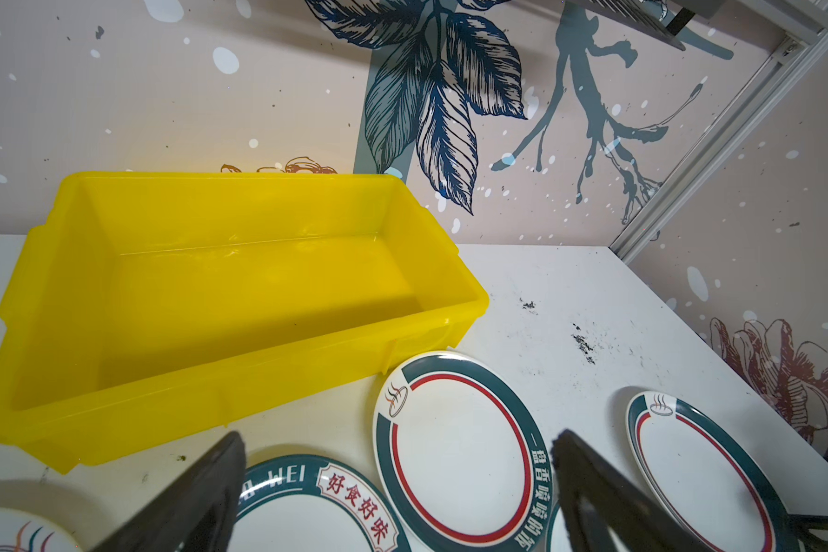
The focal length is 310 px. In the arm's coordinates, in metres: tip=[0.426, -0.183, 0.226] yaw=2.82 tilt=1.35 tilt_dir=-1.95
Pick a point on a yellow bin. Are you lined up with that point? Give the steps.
Yellow bin: at (202, 297)
Where the gripper would land if it went straight down: below the picture
Offset right in the picture ≈ -0.169 m
Offset up in the picture ≈ 0.209 m
Picture right, in the arm's axes = (cos(yaw), sin(yaw)) = (cos(2.82), sin(2.82)) = (-0.949, 0.316)
Picture up, in the arm's axes = (-sin(yaw), cos(yaw)) = (-0.316, -0.949)
Move = offset right × picture right + offset up × picture up = -0.169 × (-0.949, 0.316) + 0.209 × (-0.316, -0.949) = (0.094, -0.252) m
New position = tip + move = (0.426, -0.183) + (0.094, -0.252) = (0.520, -0.435) m
Length of the move = √(0.094² + (-0.252)²) = 0.269 m
Lined up (within 0.02 m)? 0.269 ≥ 0.02, so no
